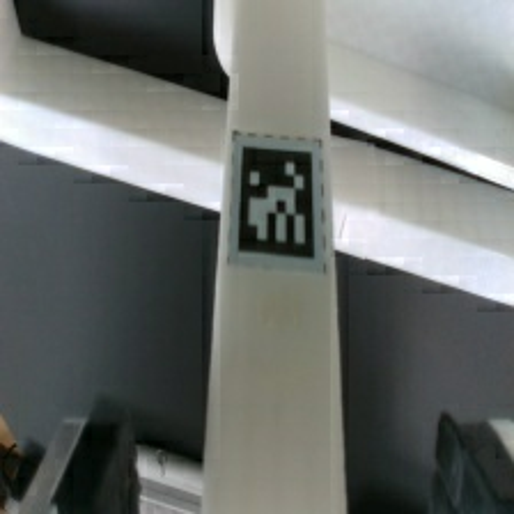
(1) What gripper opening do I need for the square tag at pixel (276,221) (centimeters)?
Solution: Around 2.6 cm across.
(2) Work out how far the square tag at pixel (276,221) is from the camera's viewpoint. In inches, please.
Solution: Estimated at 4.0 in.
